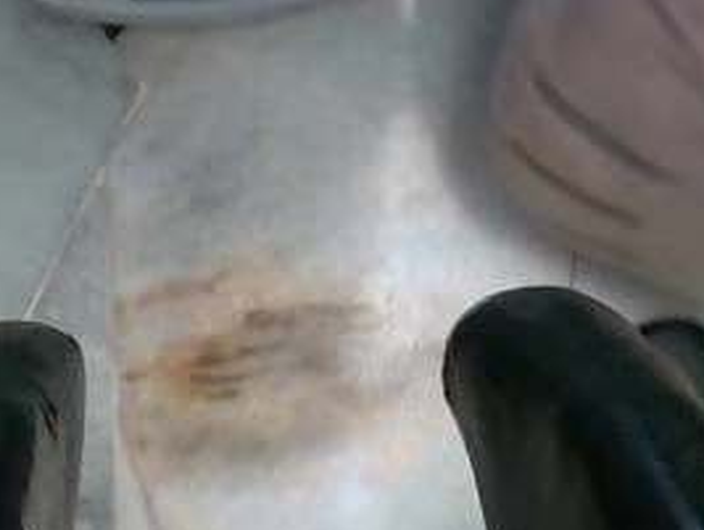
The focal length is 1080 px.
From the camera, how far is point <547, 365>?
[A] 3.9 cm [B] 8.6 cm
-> B
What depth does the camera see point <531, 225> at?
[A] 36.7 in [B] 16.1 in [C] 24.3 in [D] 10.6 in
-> C
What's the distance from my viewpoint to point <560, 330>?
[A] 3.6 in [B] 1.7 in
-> A
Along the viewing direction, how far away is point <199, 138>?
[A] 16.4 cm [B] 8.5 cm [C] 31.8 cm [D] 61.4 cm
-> D
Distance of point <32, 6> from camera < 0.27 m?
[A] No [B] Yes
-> A
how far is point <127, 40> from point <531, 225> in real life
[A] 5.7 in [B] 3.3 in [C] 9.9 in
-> C
